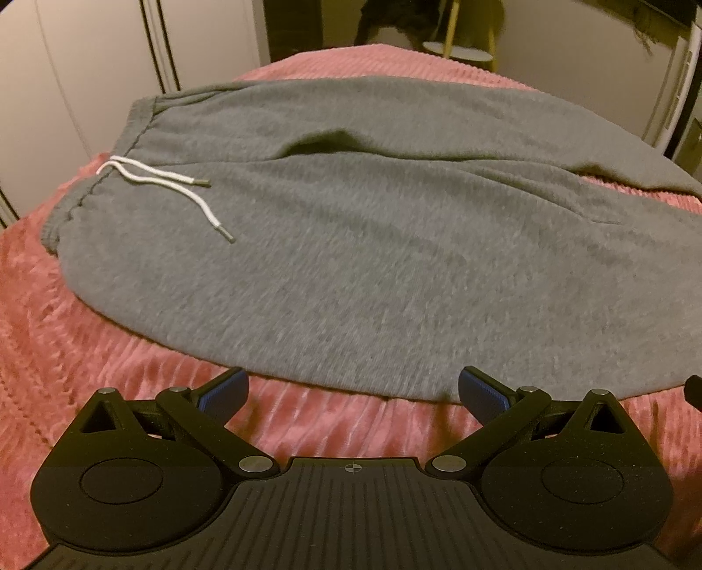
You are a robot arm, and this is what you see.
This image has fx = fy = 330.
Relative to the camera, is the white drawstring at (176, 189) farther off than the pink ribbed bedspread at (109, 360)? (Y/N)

Y

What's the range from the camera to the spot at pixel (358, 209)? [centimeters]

25.0 cm

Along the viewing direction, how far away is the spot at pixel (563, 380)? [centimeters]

17.4 cm

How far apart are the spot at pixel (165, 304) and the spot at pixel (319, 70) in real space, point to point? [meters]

0.467 m

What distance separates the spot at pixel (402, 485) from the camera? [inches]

2.2 in

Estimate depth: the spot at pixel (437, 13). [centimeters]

133.1 cm

